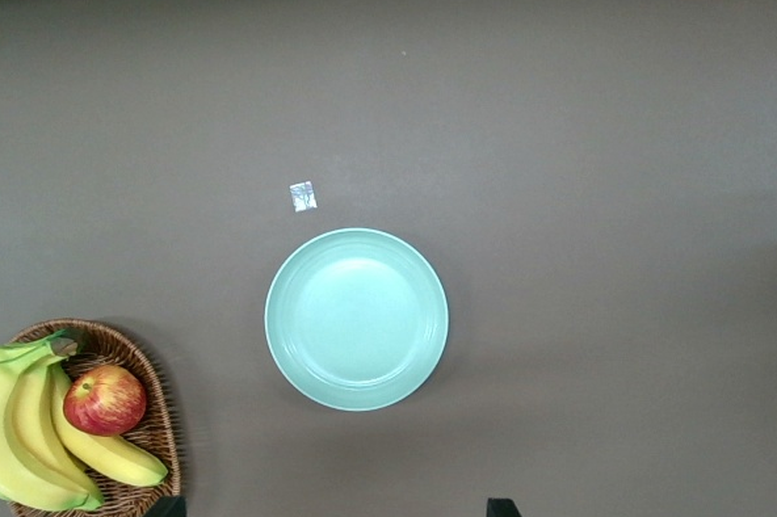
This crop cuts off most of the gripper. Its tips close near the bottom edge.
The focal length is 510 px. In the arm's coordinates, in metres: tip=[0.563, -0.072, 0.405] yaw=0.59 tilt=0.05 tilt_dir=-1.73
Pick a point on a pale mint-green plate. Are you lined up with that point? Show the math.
Pale mint-green plate: pixel (356, 314)
Spot straight below the gripper: (375, 326)
Offset right in the picture ≈ -0.020 m
Offset up in the picture ≈ 0.013 m
Picture right, in the arm's axes = (cos(yaw), sin(yaw)) = (cos(0.59), sin(0.59)) = (0.831, 0.556)
Picture up, in the arm's axes = (-sin(yaw), cos(yaw)) = (-0.556, 0.831)
Move = offset right × picture right + offset up × picture up = -0.020 × (0.831, 0.556) + 0.013 × (-0.556, 0.831) = (-0.024, 0.000) m
New position = tip + move = (0.563, -0.072) + (-0.024, 0.000) = (0.539, -0.072) m
Distance to move = √((-0.024)² + 0.000²) = 0.024 m
Lined up (within 0.02 m)? 0.024 ≥ 0.02, so no
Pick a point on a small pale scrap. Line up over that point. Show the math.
Small pale scrap: pixel (303, 198)
Spot straight below the gripper: (375, 326)
Offset right in the picture ≈ -0.076 m
Offset up in the picture ≈ 0.141 m
Picture right, in the arm's axes = (cos(yaw), sin(yaw)) = (cos(0.59), sin(0.59)) = (0.831, 0.556)
Picture up, in the arm's axes = (-sin(yaw), cos(yaw)) = (-0.556, 0.831)
Move = offset right × picture right + offset up × picture up = -0.076 × (0.831, 0.556) + 0.141 × (-0.556, 0.831) = (-0.142, 0.075) m
New position = tip + move = (0.563, -0.072) + (-0.142, 0.075) = (0.421, 0.003) m
Distance to move = √((-0.142)² + 0.075²) = 0.161 m
Already lined up (within 0.02 m)? 0.161 ≥ 0.02, so no
